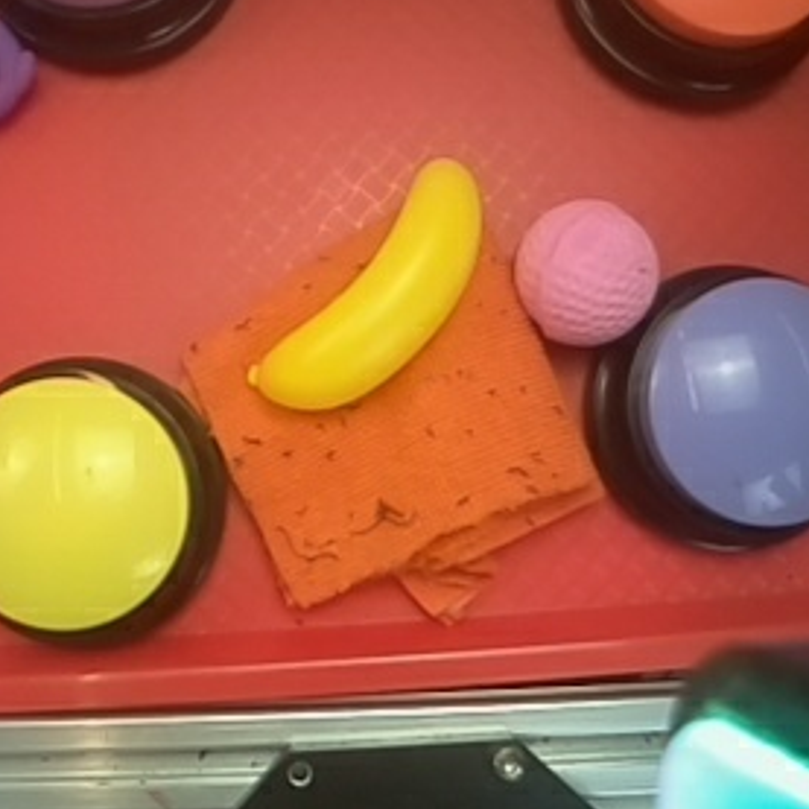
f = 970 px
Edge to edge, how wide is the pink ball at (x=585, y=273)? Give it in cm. 4.1
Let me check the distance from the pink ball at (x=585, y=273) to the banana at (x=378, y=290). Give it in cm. 5.9
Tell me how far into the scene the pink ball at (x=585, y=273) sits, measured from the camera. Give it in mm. 271
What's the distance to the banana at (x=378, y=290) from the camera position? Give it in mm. 271
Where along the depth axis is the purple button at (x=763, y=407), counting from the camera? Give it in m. 0.269
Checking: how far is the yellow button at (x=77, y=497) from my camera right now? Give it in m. 0.261
